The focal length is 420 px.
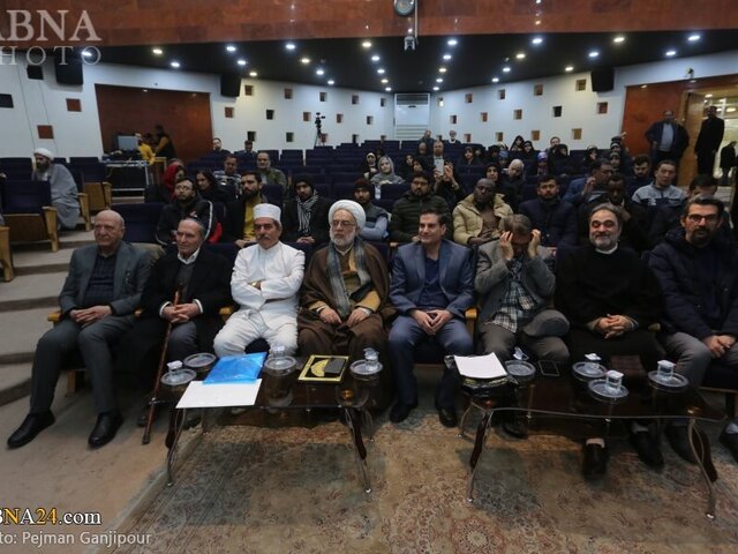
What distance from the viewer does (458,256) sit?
8.64ft

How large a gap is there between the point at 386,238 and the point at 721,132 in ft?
20.9

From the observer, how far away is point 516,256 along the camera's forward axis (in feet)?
8.23

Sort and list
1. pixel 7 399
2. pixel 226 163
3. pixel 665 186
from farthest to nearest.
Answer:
pixel 226 163
pixel 665 186
pixel 7 399

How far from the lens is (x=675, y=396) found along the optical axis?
1.75 m

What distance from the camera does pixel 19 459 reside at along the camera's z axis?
82.9 inches

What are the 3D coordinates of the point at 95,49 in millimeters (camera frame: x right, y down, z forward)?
(-5606, -4666, 8552)

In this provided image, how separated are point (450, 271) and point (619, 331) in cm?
98

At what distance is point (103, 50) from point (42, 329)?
8.12 metres

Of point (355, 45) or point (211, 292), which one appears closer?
point (211, 292)

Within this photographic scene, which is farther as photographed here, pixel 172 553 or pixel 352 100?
pixel 352 100

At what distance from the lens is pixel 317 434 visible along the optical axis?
2.26 meters

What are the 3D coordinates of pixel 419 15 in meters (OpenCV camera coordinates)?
(0.93, -4.80, 7.64)

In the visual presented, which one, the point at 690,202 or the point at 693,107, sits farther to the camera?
the point at 693,107

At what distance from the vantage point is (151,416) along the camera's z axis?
2.16m

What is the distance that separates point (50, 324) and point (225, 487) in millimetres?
2429

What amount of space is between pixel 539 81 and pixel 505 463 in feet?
44.5

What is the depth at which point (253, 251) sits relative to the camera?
2823 mm

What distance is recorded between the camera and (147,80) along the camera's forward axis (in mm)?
10716

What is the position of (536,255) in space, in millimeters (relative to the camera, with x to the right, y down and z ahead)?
(986, -125, 2431)

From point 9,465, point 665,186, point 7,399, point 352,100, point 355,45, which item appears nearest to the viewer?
point 9,465

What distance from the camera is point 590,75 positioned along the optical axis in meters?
11.3

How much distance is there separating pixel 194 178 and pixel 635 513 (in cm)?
516
